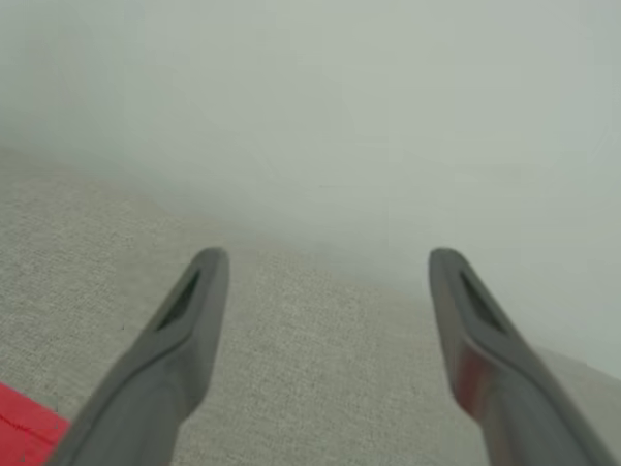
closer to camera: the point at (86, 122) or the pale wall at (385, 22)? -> The pale wall at (385, 22)
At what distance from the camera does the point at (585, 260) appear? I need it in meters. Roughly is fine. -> 0.50 m
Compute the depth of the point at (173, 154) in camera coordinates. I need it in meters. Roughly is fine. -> 0.56 m
